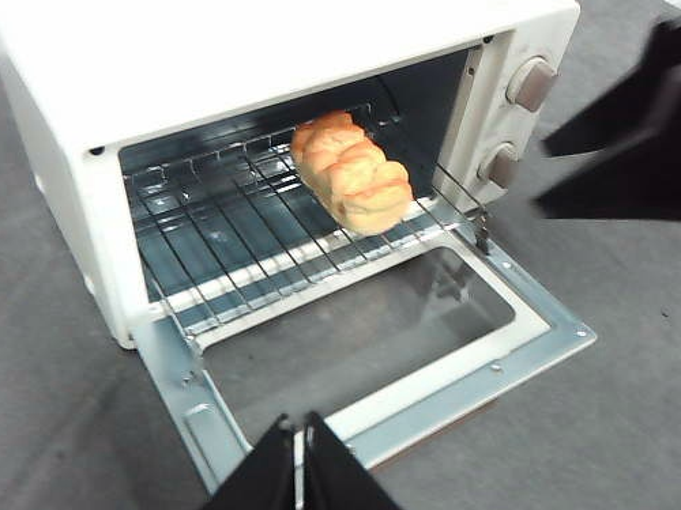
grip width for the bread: 5.8 cm
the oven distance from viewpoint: 36.6 cm
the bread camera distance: 42.5 cm
